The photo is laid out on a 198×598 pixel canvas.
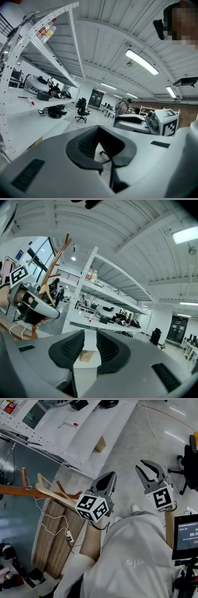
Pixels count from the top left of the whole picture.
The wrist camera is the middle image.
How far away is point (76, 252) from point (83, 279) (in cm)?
479.4

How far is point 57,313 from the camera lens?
13.2 centimetres

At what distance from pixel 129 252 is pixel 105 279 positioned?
1.12 m

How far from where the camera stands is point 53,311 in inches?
4.85

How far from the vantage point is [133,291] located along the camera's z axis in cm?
136.1

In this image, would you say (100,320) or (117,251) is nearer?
(100,320)

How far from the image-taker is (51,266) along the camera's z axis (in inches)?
12.11

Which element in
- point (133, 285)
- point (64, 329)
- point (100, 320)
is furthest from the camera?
point (133, 285)

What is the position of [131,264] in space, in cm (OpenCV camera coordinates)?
(113.9, -116.8, 174.1)

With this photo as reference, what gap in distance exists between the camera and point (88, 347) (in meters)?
0.65

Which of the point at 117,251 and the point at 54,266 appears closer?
the point at 54,266

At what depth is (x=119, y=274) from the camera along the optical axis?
976 mm

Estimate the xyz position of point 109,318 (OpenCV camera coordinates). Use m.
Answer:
(0.197, 0.345, 1.024)

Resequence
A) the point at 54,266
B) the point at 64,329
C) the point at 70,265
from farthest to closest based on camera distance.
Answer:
the point at 70,265 → the point at 64,329 → the point at 54,266

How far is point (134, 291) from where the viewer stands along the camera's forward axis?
4.483 feet

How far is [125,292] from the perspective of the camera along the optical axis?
5.332 feet

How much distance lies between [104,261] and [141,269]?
1859mm

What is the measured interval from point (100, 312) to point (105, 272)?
0.76 m

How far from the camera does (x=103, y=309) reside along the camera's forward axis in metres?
1.11

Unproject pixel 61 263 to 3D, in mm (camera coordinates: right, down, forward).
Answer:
(-3605, -3553, 4526)

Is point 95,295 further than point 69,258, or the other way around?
point 69,258

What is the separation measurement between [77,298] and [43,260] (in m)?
5.00

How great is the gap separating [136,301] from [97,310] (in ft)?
5.15
